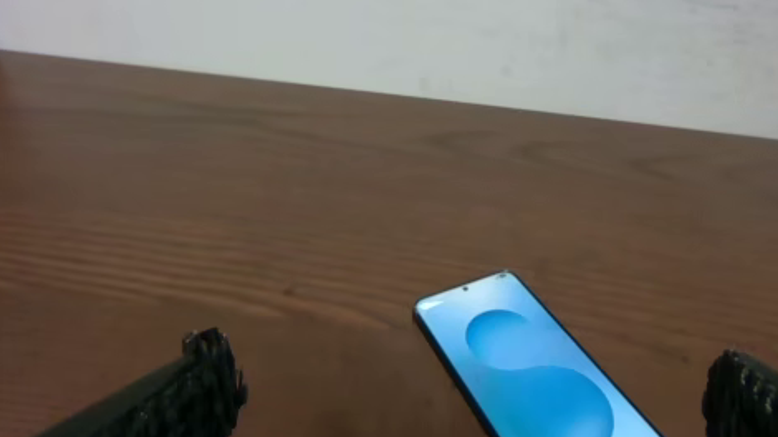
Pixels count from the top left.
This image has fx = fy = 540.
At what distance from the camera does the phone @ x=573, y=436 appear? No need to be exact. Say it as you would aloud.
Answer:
twenty-six centimetres
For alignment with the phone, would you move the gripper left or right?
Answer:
right
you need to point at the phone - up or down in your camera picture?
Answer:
down
